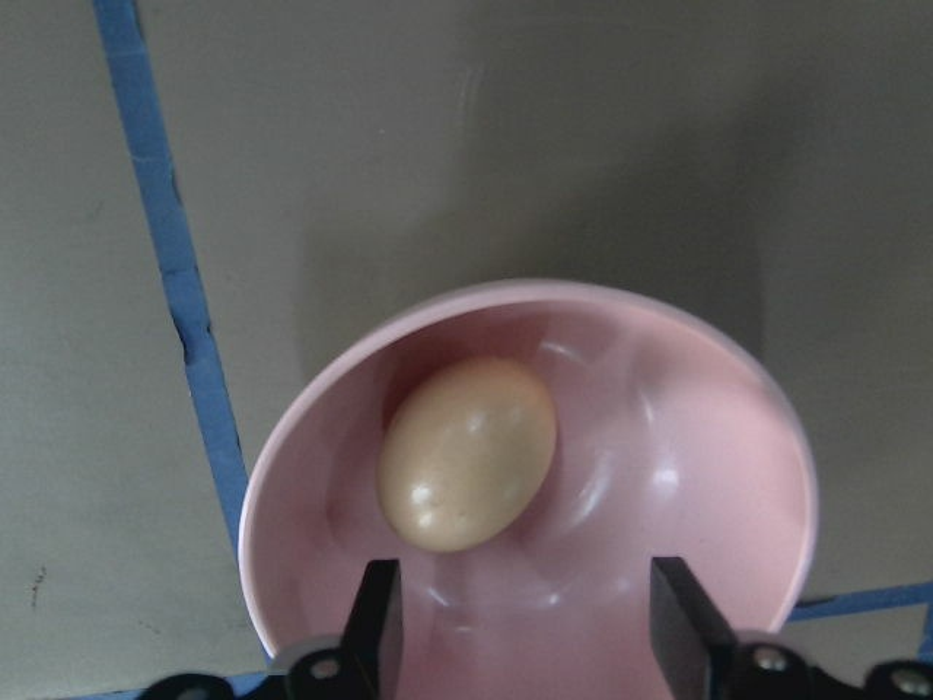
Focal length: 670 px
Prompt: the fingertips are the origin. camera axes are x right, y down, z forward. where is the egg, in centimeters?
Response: (-1.2, -3.6, 1.2)

